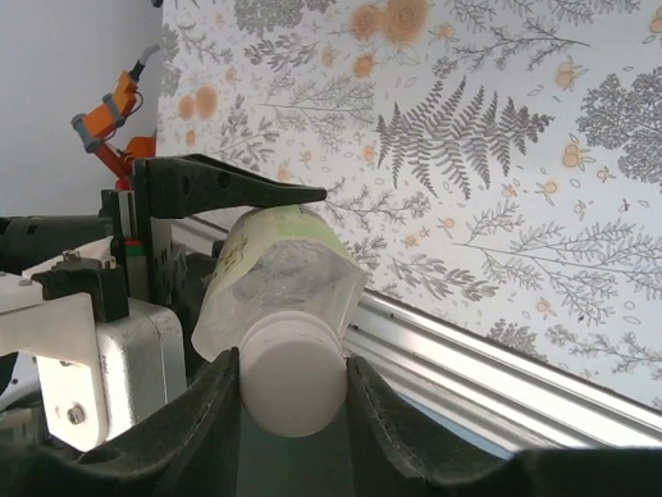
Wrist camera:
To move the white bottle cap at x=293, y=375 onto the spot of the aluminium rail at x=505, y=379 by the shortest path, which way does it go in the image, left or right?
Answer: right
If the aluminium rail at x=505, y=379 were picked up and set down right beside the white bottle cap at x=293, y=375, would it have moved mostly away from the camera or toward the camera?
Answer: toward the camera
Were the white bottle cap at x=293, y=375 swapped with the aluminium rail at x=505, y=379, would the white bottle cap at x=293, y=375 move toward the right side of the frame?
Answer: yes
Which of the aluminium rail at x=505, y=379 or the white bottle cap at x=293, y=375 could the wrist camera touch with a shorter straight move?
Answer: the white bottle cap
